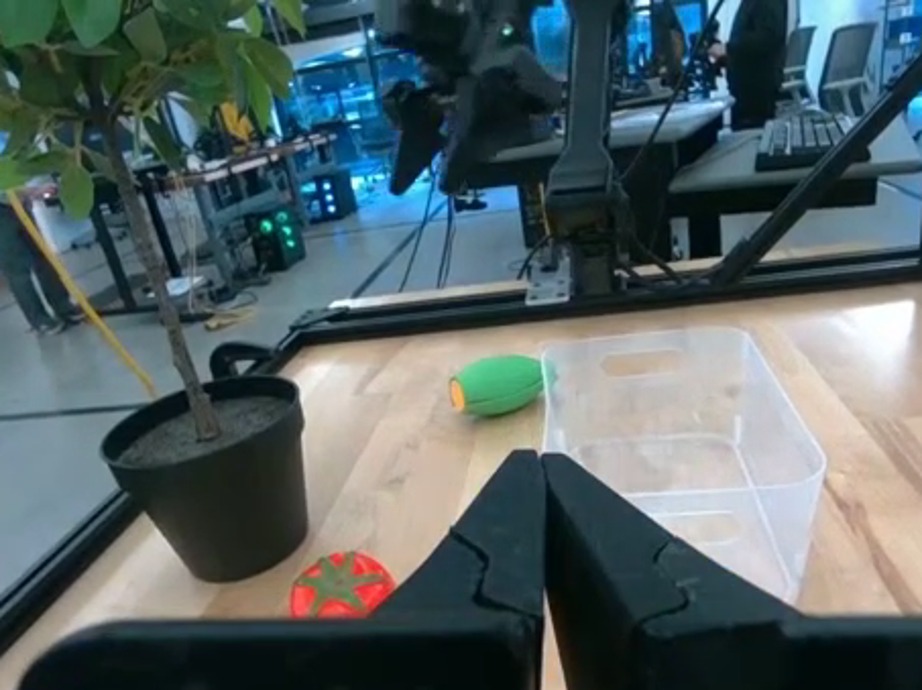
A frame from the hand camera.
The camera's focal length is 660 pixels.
In the left-right direction, how far is the red tomato from the fingers?
A. left 8.2 cm B. right 8.2 cm
A
Given the gripper's current pointing direction, how far ahead of the fingertips is the potted plant?
A. 25.4 cm B. 40.0 cm
A
If I want the fingers aimed exactly at the dark pot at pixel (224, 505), how do I shift them without going forward?
A. right 16.3 cm, down 14.7 cm B. left 16.3 cm, up 14.7 cm C. right 16.3 cm, up 14.7 cm D. left 16.3 cm, down 14.7 cm
D
How far away from the viewer does the red tomato sit?
A. 21.5 cm B. 14.1 cm C. 32.8 cm D. 50.0 cm
C
What forward distance along the gripper's pointing direction separates the fingertips from the dark pot?
A. 10.7 cm B. 23.5 cm
B
Check whether the potted plant lies right of the TCP.
A. Yes B. No
B
